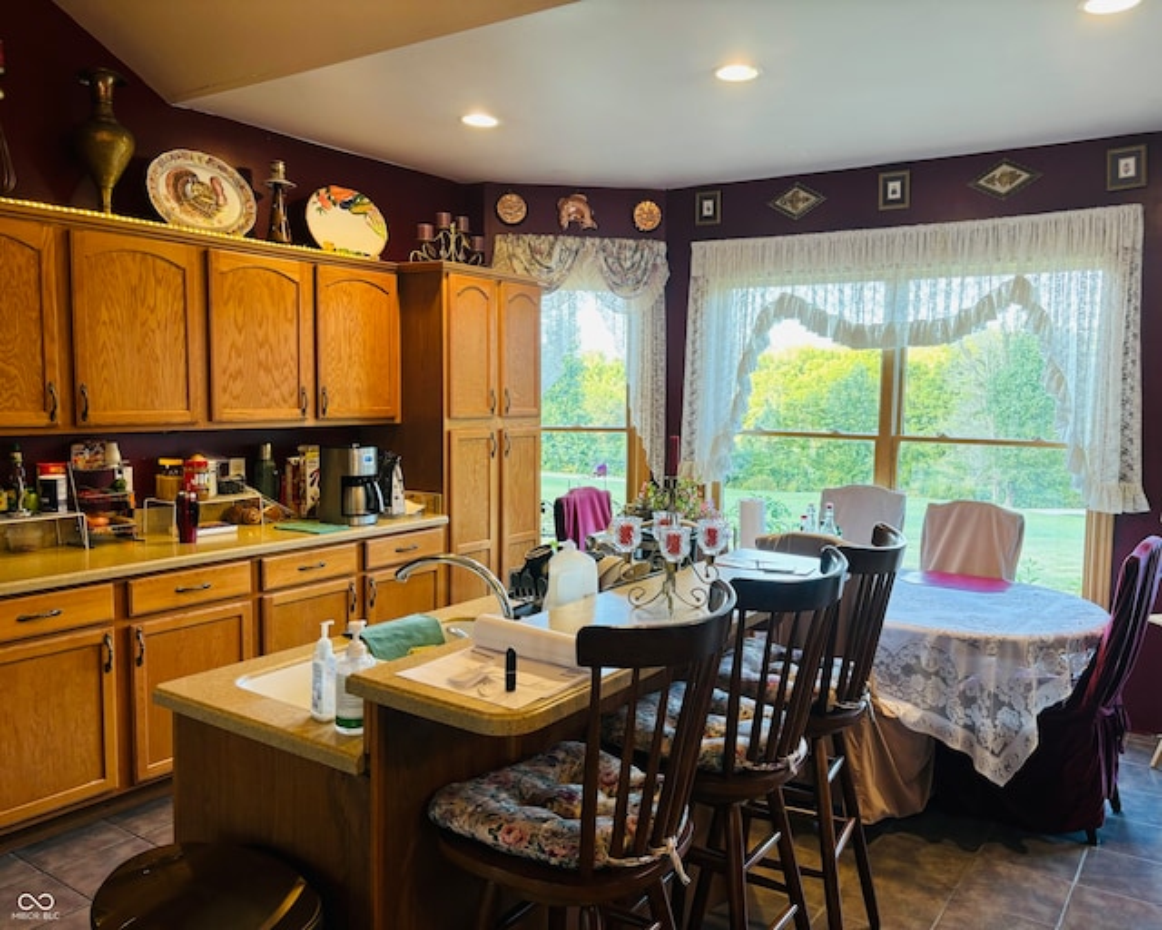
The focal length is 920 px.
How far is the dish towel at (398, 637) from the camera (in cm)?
221.5
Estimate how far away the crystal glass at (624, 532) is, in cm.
220.3
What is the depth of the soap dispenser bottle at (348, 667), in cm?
177.0
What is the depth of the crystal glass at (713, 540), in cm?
220.1
